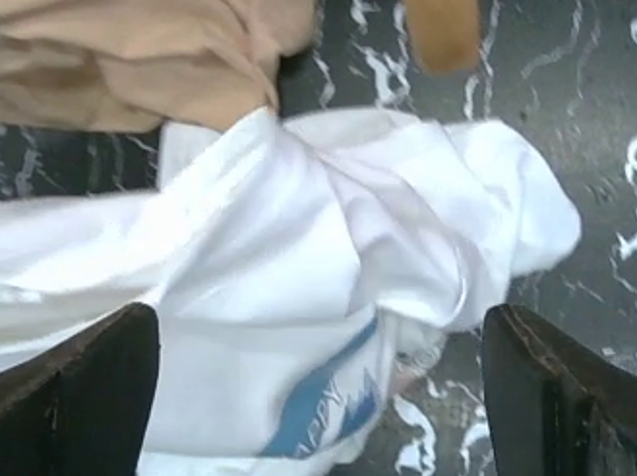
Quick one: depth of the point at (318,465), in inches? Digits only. 17.8
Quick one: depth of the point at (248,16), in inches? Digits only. 17.6
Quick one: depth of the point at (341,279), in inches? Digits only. 11.8
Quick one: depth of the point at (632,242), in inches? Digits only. 17.2
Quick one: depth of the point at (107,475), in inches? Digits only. 4.6
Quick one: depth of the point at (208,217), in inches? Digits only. 10.6
